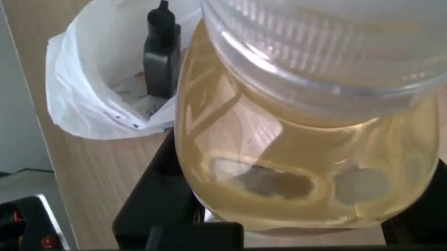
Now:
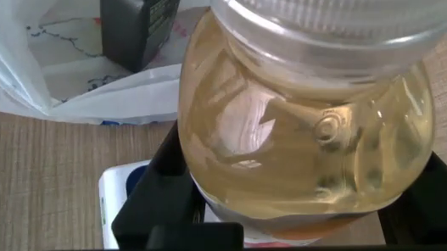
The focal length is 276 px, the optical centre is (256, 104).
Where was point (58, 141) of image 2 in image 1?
[144, 147]
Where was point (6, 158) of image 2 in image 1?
[124, 163]
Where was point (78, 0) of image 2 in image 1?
[123, 67]
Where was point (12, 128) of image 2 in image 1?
[120, 147]
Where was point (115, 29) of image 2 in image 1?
[153, 77]
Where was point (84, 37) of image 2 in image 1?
[134, 88]
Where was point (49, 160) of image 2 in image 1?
[145, 158]
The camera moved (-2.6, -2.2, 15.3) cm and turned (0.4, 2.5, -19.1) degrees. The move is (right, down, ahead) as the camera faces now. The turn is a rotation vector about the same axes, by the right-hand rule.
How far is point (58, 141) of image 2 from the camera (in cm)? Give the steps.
In image 1: (144, 147)
Lens distortion: small
With the camera's turn undone = (144, 147) rotated by (-0.4, -2.5, 19.1) degrees = (121, 108)
Disparity in x = 121 - 58 = 63 px
Pixels from centre = 121 - 256 = -135 px
Depth = (focal length * move right - pixels from centre * move ahead) / disparity = (276 * (-2.6) - (-135) * 15.3) / 63 = (-717.6 - (-2065.5)) / 63 = 1347.9 / 63 = 21.4 cm
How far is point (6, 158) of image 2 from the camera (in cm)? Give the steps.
In image 1: (124, 163)
Lens distortion: small
With the camera's turn undone = (124, 163) rotated by (-0.4, -2.5, 19.1) degrees = (96, 117)
Disparity in x = 96 - 6 = 90 px
Pixels from centre = 96 - 256 = -160 px
Depth = (focal length * move right - pixels from centre * move ahead) / disparity = (276 * (-2.6) - (-160) * 15.3) / 90 = (-717.6 - (-2448)) / 90 = 1730.4 / 90 = 19.2 cm
